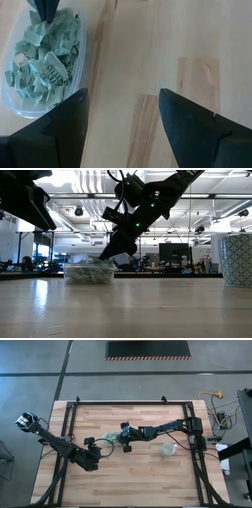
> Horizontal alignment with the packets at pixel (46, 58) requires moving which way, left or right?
left
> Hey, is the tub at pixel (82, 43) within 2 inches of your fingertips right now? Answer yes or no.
no
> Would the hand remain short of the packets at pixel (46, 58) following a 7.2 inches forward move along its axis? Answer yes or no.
no
